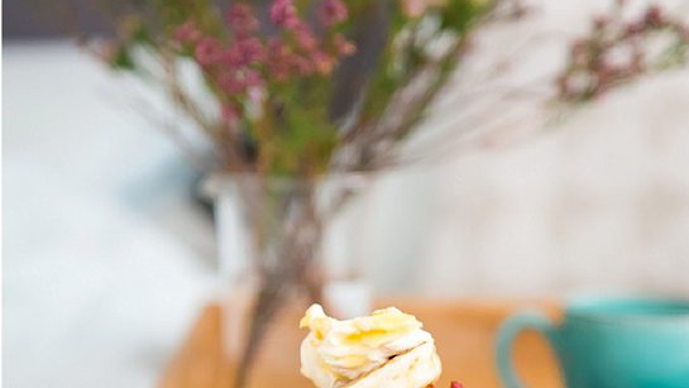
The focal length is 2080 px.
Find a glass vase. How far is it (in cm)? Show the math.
Pixel: (285, 253)
Opposite edges: (237, 387), (328, 175)
Apparent size = √((328 − 237)² + (387 − 175)²) = 231 px
True size ≈ 12.3 cm
Depth = focal length × true size / apparent size = 2080 × 12.3 / 231 = 110.8 cm
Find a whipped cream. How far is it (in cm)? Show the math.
Pixel: (354, 344)
Opposite edges: (301, 357), (422, 327)
Apparent size = √((422 − 301)² + (357 − 327)²) = 125 px
True size ≈ 4.1 cm
Depth = focal length × true size / apparent size = 2080 × 4.1 / 125 = 68.2 cm
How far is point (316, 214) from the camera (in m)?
1.095
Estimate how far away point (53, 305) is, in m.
1.290
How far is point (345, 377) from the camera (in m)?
0.686
